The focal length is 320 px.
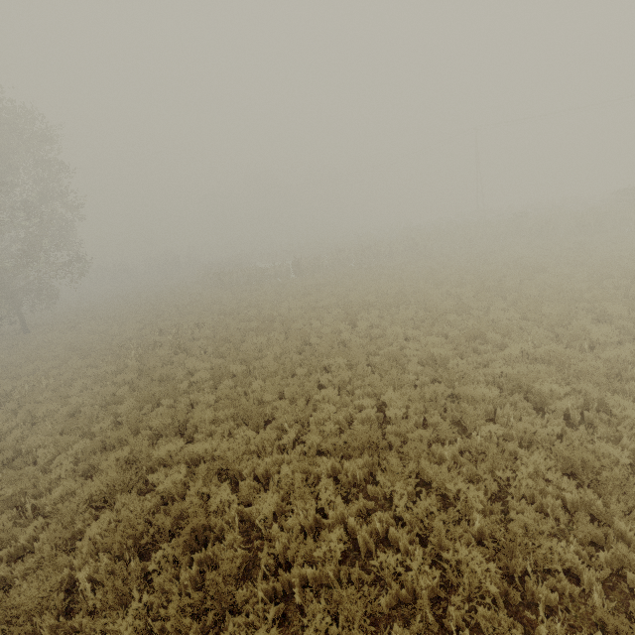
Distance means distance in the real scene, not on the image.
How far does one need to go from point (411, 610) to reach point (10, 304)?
1274 inches

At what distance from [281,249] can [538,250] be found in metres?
33.5

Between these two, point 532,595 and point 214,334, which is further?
point 214,334

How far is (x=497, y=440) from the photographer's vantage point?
6.52m

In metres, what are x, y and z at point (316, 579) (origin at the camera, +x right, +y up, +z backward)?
(-0.02, -3.78, -4.58)

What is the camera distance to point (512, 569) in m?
4.24

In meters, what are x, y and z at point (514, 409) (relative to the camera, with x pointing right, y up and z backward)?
(4.51, -2.10, -7.27)

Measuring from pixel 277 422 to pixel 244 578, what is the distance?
11.1 feet

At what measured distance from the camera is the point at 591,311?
35.8 feet

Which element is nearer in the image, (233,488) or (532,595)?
(532,595)

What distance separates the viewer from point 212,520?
5590mm

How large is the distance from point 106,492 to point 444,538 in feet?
21.4

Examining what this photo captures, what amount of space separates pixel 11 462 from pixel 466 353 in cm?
1328

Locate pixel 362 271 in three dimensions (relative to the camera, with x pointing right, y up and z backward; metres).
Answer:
(3.51, 3.58, -24.66)

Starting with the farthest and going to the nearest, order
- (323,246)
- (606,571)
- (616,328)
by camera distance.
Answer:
(323,246), (616,328), (606,571)

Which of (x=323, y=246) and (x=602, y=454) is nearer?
(x=602, y=454)

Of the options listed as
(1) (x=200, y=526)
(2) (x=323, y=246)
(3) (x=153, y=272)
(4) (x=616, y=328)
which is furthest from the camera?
(3) (x=153, y=272)

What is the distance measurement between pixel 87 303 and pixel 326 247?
2916 centimetres

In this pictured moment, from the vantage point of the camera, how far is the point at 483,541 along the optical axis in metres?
4.30

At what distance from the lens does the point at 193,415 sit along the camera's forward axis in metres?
8.52

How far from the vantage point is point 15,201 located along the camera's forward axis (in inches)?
926
